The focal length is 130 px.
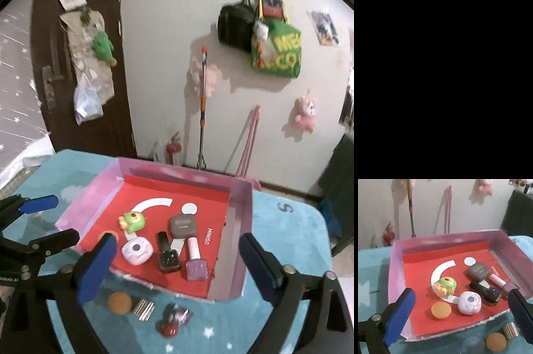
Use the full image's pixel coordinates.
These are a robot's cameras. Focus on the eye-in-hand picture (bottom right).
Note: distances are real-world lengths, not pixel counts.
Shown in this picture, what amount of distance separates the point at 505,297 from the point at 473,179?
122.2 cm

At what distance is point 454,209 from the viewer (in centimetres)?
127.5

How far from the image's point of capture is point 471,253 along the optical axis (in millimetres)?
381

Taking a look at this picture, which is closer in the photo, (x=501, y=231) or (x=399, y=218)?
(x=501, y=231)

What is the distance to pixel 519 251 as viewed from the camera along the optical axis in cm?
31.2

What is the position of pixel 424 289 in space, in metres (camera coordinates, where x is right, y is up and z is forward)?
(-0.048, -0.052, 0.298)

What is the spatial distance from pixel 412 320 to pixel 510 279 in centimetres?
25.6

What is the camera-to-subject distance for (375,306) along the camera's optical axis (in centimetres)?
25.8

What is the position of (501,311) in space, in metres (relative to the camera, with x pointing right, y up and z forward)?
(0.117, -0.099, 0.256)

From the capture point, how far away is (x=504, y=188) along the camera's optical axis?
118.8 cm

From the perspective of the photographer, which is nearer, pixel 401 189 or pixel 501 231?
pixel 501 231

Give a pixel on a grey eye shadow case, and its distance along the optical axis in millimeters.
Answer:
[478, 271], 316 millimeters

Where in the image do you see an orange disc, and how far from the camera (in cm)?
[441, 310], 24.1 cm

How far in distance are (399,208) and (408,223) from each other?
0.601ft

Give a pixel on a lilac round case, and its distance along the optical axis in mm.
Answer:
(470, 302), 247 mm

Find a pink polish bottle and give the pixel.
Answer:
(501, 285)

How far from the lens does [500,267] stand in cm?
34.8

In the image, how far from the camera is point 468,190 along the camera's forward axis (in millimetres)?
1153

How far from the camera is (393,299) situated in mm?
215

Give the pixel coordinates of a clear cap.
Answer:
(471,346)

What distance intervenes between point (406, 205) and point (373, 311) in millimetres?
1126

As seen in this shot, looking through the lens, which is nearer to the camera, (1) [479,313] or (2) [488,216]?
(1) [479,313]

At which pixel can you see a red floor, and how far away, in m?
(419, 280), 0.315 m
